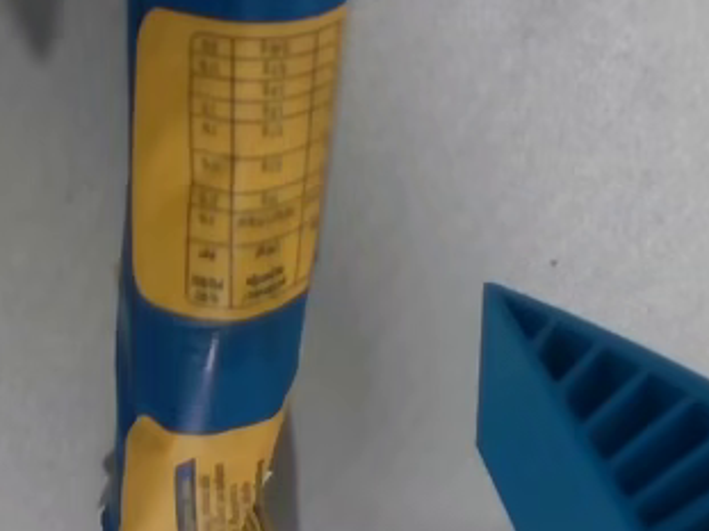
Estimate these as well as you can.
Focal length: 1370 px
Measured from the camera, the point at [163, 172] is 21.5 cm away.
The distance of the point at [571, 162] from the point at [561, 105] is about 1.1 cm.
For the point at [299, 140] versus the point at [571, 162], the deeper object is the point at [571, 162].
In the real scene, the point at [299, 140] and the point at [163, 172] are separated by 2.2 cm, point to point.
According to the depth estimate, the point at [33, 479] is 26.9 cm from the camera.
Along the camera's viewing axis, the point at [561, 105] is 25.2 cm out.
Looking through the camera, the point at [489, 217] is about 25.9 cm away.
